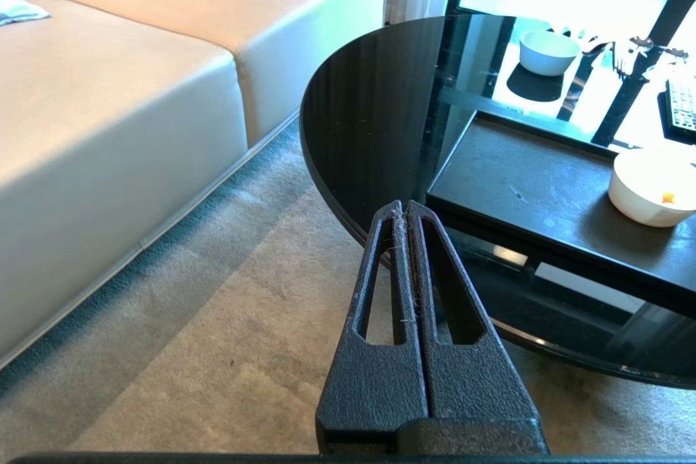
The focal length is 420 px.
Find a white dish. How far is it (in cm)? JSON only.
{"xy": [550, 50], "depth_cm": 87.0}
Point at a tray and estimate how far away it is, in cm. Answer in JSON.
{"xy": [518, 189], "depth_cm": 57.8}
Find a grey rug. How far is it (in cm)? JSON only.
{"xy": [180, 368], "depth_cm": 83.6}
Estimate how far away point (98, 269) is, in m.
0.78
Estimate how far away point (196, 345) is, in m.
0.87
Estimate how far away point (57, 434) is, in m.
0.75
